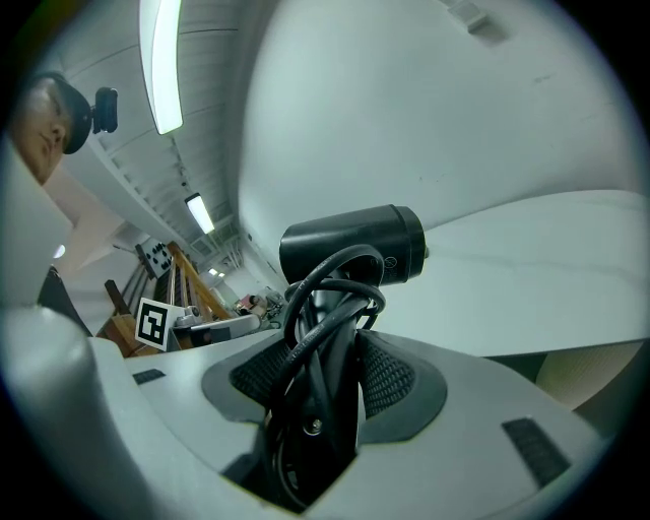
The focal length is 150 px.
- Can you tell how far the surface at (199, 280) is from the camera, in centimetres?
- 198 centimetres.
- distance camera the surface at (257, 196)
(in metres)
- 1.64 metres.
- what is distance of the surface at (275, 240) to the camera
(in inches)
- 82 inches.
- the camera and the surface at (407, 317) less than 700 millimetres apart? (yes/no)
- Yes.
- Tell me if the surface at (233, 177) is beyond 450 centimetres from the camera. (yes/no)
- No.
